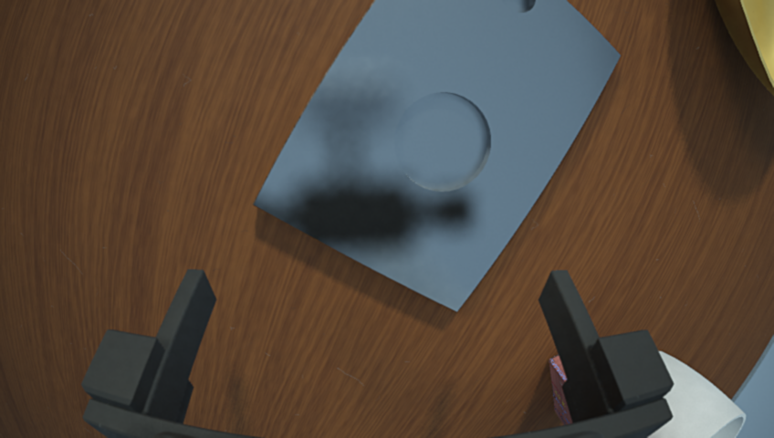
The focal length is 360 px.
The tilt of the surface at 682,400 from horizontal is 88 degrees.
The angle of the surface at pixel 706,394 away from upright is 2 degrees.
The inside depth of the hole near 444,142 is 0.4 cm.
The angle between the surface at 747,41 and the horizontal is 60 degrees.
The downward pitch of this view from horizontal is 71 degrees.
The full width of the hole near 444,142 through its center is 3.5 cm.
